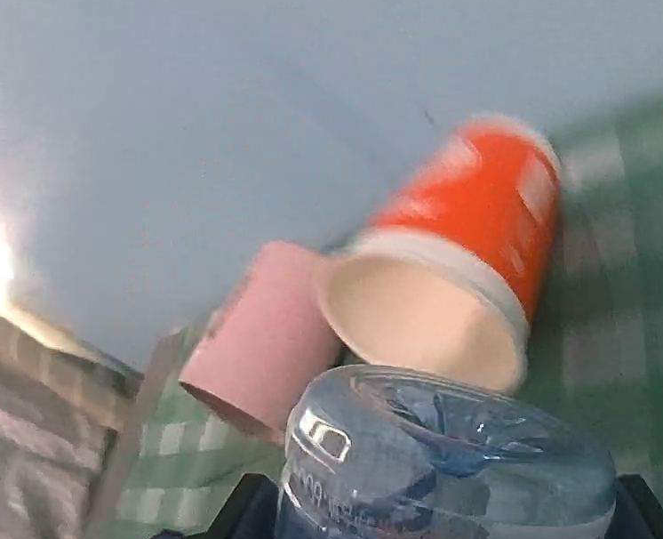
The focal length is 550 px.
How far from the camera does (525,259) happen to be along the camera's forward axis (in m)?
0.199

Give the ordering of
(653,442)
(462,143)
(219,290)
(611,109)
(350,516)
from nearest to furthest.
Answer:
(350,516) < (653,442) < (462,143) < (611,109) < (219,290)

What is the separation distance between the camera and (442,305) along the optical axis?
252 millimetres

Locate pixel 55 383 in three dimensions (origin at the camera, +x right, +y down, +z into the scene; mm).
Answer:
(-341, 123, 596)

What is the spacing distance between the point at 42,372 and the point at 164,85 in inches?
16.17

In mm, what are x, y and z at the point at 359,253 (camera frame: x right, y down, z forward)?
(10, -6, 199)

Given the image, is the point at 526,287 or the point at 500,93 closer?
the point at 526,287

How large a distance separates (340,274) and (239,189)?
0.216m

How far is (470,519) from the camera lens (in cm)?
7.8

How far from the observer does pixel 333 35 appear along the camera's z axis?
29.7cm

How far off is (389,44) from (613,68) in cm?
12.5

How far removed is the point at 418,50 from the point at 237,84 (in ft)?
0.386

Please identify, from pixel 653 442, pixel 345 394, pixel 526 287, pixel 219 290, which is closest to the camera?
pixel 345 394

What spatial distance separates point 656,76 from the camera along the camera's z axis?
25.0cm

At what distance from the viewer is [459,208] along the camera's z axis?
7.78 inches

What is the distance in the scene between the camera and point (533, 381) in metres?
0.206

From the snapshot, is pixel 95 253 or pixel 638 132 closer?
pixel 638 132

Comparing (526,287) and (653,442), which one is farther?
(526,287)

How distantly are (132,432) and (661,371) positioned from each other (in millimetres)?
489

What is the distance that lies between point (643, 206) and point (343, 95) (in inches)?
7.44

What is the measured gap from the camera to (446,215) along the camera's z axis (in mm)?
195

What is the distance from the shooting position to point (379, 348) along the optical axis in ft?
0.808

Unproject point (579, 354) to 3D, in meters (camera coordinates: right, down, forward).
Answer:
(0.097, 0.032, 0.196)
